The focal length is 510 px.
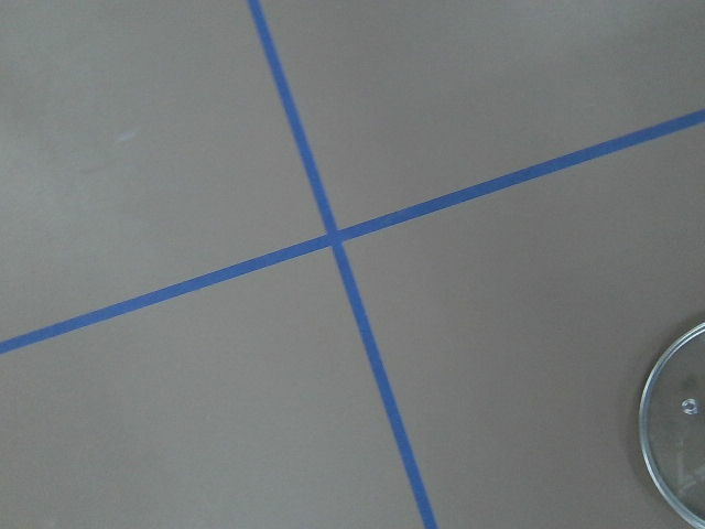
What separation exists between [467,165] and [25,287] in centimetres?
39.4

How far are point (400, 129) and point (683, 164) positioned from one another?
225 mm

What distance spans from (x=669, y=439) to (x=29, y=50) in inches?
24.86

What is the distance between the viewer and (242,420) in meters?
0.42

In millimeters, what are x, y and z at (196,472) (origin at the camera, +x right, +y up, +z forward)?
(-129, -170, 423)

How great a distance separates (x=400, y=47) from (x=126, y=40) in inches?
9.54

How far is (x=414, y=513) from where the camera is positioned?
1.329ft

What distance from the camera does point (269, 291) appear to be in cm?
42.7

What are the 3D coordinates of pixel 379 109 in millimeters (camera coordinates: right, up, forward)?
(23, 131, 427)

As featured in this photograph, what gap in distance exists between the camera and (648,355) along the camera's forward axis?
1.300 ft

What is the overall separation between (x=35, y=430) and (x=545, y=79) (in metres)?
0.52

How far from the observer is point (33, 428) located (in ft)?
1.44

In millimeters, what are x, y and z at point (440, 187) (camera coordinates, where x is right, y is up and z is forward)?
(72, 65, 419)

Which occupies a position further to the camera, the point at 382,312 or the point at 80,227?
the point at 80,227

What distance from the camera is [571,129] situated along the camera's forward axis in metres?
0.41

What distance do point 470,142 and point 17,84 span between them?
40.7cm

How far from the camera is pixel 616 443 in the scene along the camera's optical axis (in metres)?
0.39

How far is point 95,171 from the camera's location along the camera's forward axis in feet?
1.47

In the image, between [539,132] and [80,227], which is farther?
[80,227]

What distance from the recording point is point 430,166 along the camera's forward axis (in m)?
0.42
